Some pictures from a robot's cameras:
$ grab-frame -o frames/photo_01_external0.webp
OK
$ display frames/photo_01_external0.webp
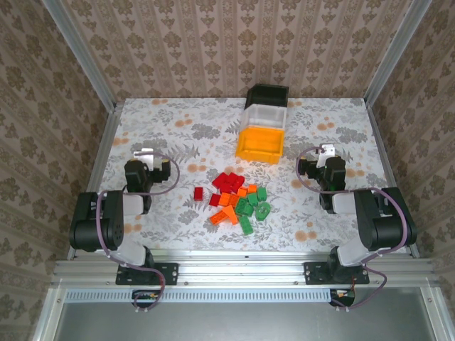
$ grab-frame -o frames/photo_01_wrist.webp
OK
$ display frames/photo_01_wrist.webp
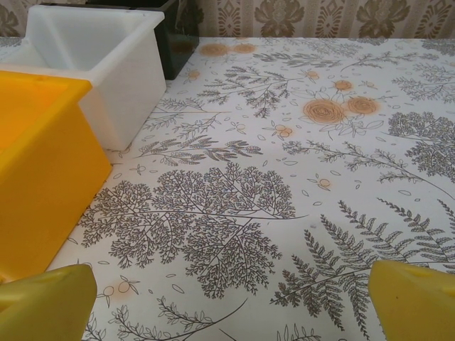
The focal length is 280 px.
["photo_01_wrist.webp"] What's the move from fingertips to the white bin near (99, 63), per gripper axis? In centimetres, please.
left 9.2 cm, then up 5.7 cm, then forward 13.9 cm
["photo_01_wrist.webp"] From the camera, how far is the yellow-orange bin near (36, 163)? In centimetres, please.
15.6 cm
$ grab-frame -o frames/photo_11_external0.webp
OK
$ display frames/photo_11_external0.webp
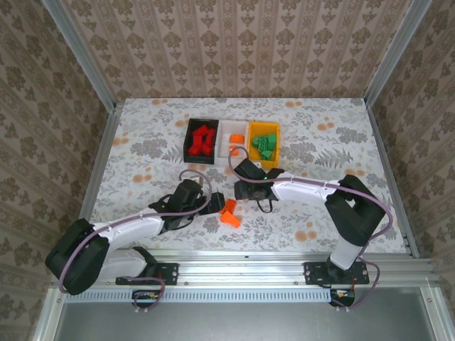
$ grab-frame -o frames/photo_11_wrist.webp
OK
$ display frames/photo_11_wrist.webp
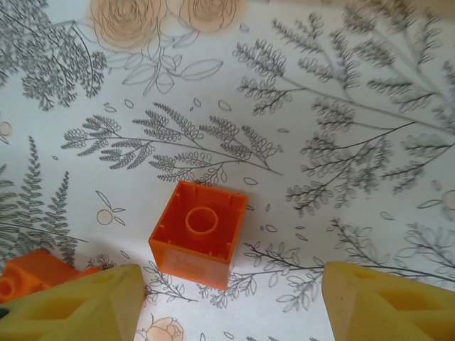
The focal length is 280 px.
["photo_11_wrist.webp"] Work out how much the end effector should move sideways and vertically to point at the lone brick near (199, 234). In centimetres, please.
left 1.3 cm, then up 0.3 cm
